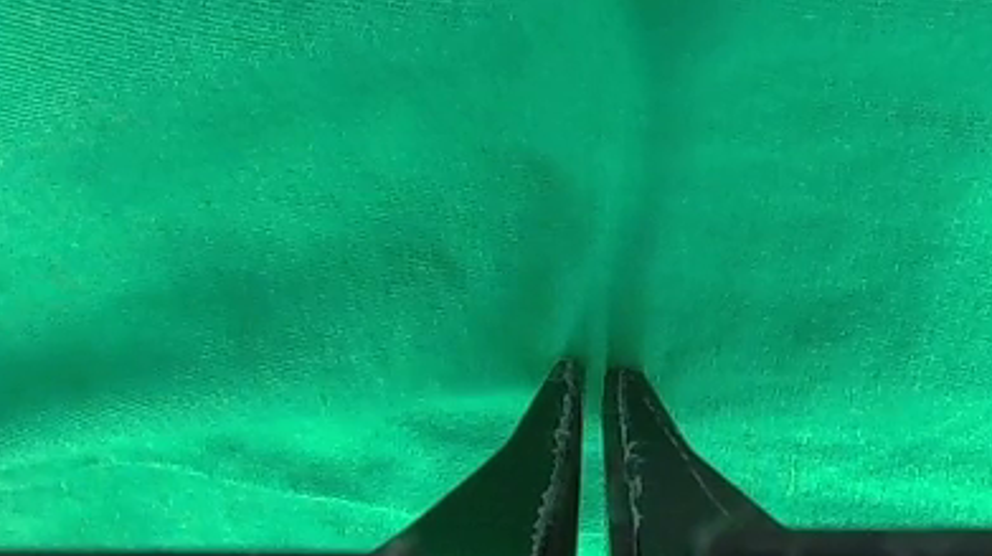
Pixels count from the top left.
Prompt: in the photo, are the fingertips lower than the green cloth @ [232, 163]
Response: Yes.

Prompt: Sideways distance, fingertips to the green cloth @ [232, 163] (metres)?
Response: 0.050 metres to the left.

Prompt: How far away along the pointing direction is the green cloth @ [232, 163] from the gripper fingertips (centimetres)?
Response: 1.6 centimetres.

